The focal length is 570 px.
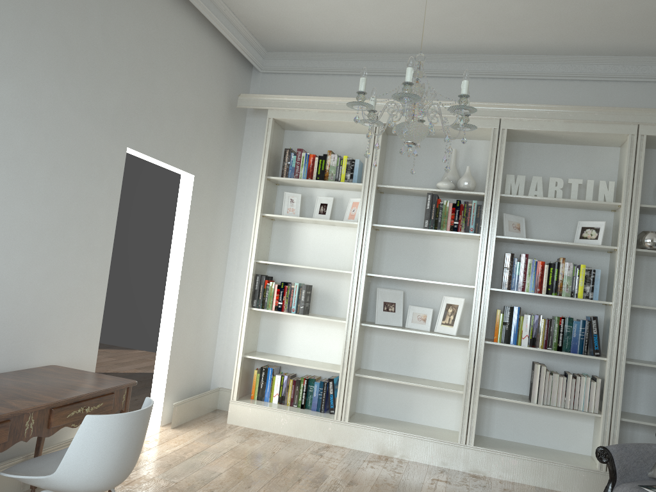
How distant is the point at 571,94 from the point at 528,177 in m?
0.76

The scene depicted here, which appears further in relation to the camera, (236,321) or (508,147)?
(236,321)

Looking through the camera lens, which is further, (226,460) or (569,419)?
(569,419)

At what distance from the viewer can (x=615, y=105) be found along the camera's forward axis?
456 centimetres

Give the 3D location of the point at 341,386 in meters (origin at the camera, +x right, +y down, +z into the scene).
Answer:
(0.11, 1.13, 4.56)

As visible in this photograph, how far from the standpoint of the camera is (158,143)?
403 centimetres

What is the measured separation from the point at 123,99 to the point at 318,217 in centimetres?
195

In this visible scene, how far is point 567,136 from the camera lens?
4.42m

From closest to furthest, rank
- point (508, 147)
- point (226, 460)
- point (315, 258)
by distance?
point (226, 460)
point (508, 147)
point (315, 258)

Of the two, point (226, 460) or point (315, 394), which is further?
point (315, 394)

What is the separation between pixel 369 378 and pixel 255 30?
3.14 m

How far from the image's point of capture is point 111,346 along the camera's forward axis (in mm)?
7894

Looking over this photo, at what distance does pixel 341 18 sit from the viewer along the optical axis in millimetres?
4446

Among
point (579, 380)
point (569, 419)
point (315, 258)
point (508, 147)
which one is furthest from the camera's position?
point (315, 258)

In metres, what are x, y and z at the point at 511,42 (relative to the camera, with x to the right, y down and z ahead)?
(1.45, -1.61, 4.50)

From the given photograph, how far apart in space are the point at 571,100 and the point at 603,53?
414 millimetres

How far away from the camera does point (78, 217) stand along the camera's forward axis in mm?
3325

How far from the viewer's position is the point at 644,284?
4.40 m

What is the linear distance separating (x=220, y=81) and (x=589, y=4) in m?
2.86

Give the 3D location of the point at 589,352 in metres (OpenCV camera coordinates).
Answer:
(2.05, 0.84, 4.46)

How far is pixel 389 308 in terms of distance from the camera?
4737 millimetres

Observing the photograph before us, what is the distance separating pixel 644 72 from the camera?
14.7 ft

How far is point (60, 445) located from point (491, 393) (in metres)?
3.05
